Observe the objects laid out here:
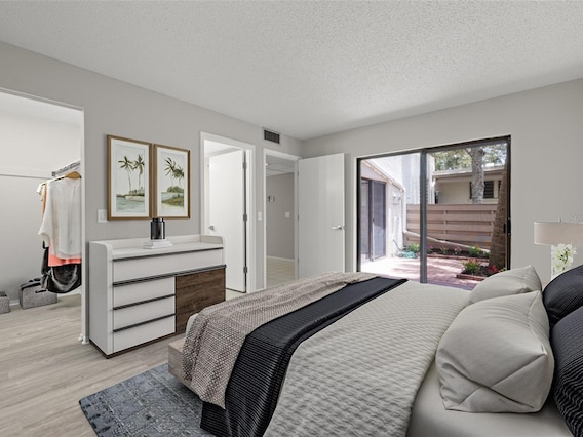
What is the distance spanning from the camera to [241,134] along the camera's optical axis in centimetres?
425

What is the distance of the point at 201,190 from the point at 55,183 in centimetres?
161

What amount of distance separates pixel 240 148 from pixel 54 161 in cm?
271

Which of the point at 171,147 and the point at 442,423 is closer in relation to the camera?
the point at 442,423

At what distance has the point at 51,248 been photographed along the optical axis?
3.16 metres

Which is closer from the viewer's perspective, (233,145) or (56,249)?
(56,249)

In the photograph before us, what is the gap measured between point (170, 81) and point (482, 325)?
3260 mm

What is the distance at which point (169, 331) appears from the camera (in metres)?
2.80

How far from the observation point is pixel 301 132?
16.3 ft

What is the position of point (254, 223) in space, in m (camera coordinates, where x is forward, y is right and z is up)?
(4.44, -0.59, -0.07)

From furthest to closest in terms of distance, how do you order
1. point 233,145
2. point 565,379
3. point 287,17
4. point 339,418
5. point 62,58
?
point 233,145
point 62,58
point 287,17
point 339,418
point 565,379

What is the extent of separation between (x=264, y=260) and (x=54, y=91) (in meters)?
3.24

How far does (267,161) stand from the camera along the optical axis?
20.2 ft

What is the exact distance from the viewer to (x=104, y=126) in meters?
2.79

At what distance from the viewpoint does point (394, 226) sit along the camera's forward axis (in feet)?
15.2

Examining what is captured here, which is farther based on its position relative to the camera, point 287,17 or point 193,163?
point 193,163

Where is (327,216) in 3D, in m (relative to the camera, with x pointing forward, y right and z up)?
(4.95, 0.60, 0.03)

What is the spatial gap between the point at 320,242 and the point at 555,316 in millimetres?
3775

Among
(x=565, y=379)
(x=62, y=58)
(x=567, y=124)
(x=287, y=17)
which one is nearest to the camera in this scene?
(x=565, y=379)

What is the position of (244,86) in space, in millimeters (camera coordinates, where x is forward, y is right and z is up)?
(3118, -513, 1426)

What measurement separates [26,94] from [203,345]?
2.59 m

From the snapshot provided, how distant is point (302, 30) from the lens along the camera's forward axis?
85.5 inches

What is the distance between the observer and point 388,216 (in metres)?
4.72
